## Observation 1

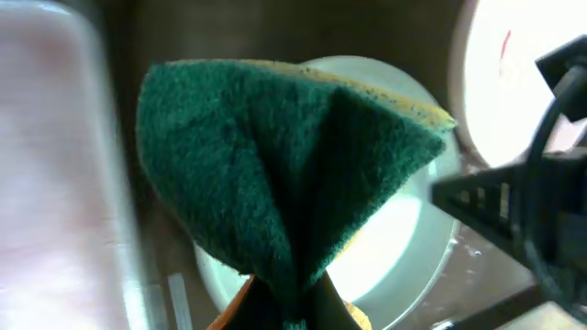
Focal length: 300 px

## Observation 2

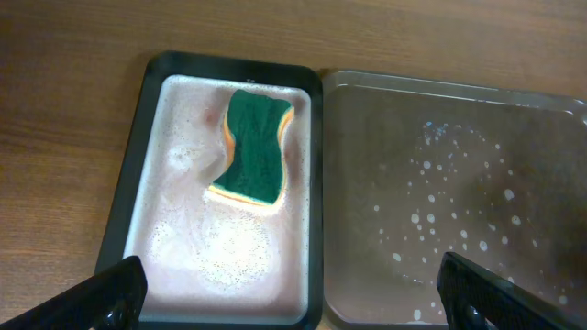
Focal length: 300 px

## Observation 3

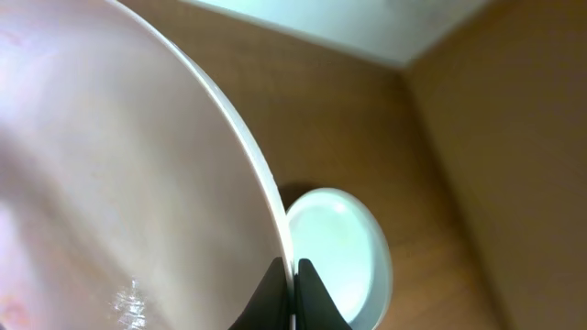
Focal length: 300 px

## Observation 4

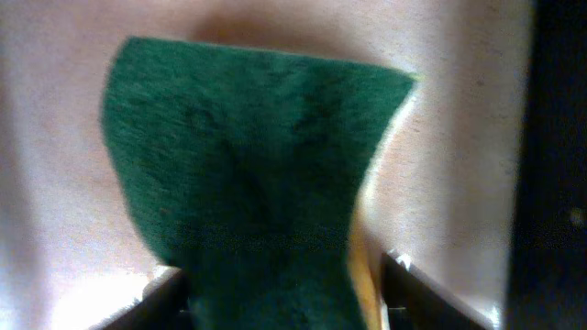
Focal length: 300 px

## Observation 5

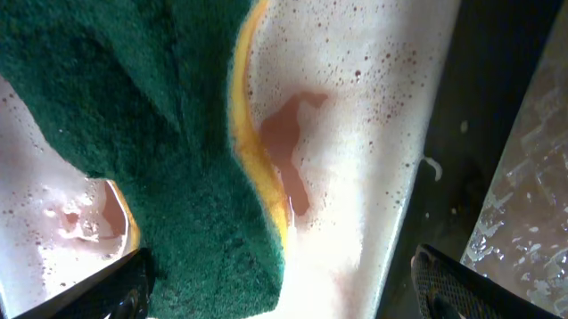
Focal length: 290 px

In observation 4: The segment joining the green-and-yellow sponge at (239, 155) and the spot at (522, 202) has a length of 8.6 cm.
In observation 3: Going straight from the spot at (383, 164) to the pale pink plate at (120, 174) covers 50.0 cm.
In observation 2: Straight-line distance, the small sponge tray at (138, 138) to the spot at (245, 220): 14.1 cm.
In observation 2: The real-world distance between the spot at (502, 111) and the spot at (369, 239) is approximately 27.1 cm.
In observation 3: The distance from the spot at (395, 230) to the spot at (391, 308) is 12.5 cm.
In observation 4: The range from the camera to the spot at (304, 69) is 8.2 cm.
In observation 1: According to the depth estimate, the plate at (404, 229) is 23.1 cm from the camera.
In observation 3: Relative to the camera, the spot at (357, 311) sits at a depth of 38.3 cm.
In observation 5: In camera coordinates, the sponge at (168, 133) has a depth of 8.4 cm.
